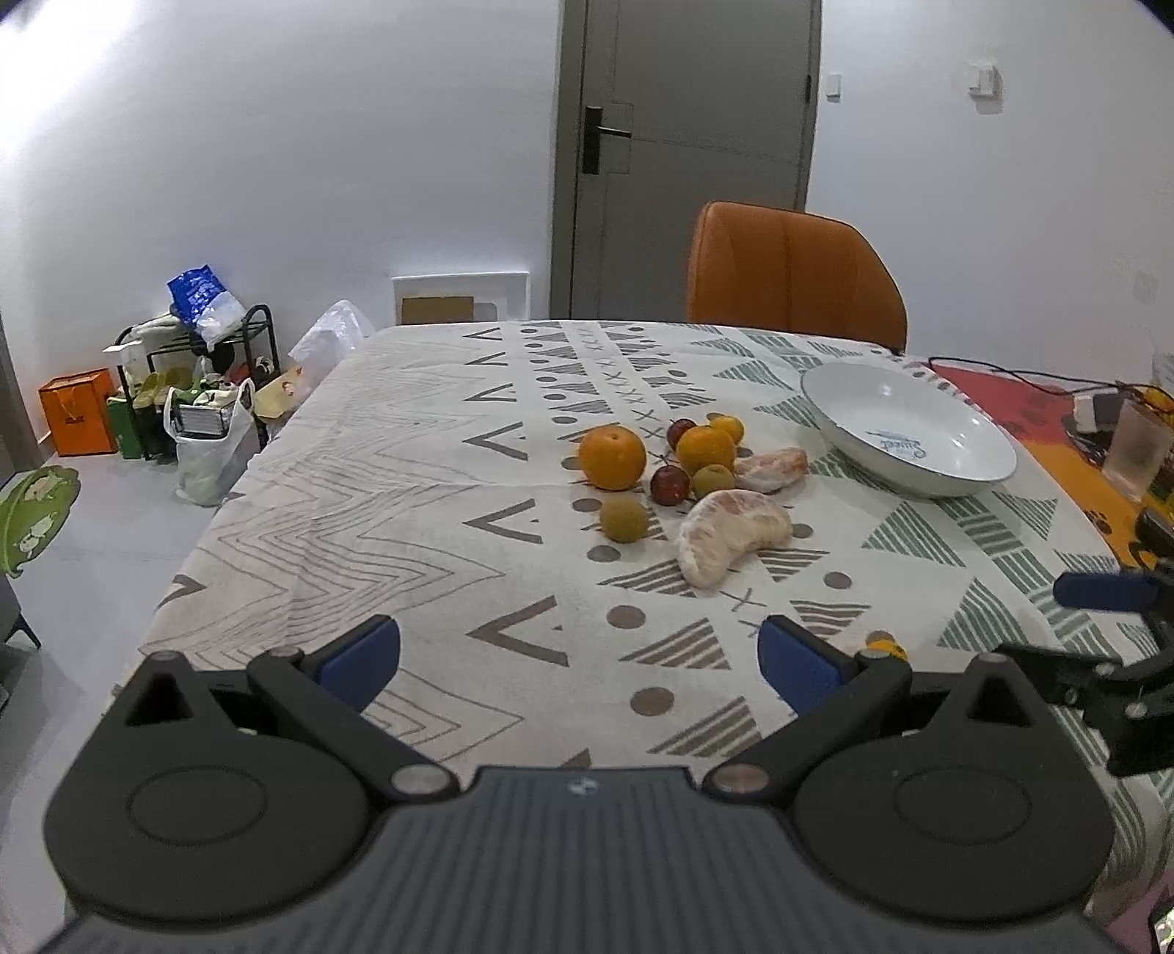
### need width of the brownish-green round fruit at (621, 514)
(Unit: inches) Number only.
1.1

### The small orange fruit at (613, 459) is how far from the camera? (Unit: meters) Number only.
0.329

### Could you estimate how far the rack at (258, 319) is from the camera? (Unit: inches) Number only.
63.3

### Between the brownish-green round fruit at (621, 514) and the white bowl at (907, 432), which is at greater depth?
white bowl

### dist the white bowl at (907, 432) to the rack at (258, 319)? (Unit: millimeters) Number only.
1930

